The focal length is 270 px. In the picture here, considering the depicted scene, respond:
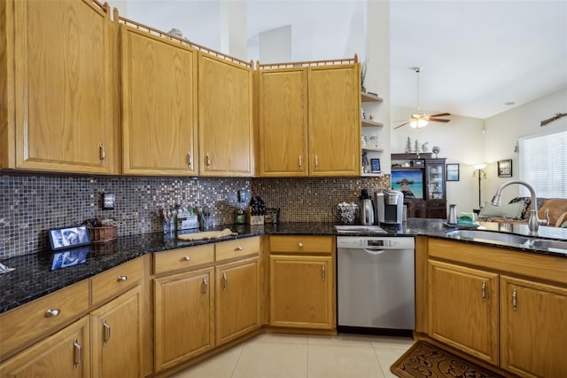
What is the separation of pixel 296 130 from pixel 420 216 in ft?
18.0

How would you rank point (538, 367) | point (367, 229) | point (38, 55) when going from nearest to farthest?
point (38, 55)
point (538, 367)
point (367, 229)

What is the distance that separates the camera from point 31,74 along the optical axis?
4.16ft

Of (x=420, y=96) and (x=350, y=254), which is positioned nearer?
(x=350, y=254)

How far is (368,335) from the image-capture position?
91.9 inches

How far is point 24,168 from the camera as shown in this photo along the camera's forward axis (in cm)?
125

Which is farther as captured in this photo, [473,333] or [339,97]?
[339,97]

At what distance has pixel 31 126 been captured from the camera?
1.27 m

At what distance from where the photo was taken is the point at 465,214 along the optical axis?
248 centimetres

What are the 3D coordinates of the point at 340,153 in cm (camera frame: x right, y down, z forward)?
(54, -34, 258)

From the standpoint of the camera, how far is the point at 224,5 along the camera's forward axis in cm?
291

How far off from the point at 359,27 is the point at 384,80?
2168mm

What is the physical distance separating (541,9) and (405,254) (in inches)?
132

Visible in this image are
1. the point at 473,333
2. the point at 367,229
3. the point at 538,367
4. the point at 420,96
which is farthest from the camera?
the point at 420,96

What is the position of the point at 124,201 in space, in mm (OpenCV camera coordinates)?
(-1257, 102, 2141)

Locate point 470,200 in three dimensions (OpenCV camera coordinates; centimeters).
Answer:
(501, 30, 724)

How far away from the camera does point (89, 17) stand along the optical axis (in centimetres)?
158

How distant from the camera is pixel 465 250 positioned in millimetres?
1924

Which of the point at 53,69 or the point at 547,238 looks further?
the point at 547,238

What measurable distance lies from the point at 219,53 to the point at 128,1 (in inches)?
69.3

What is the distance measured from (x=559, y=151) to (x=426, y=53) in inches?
127

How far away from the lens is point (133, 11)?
335cm

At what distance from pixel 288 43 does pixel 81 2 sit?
332cm
